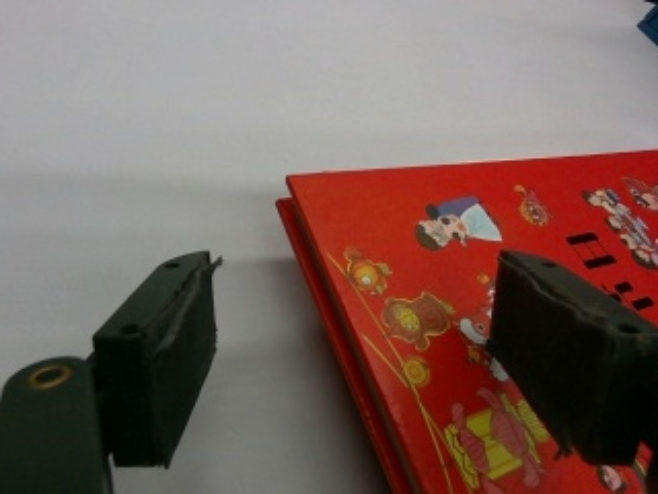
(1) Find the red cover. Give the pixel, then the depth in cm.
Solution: 547,235, 13.7 centimetres
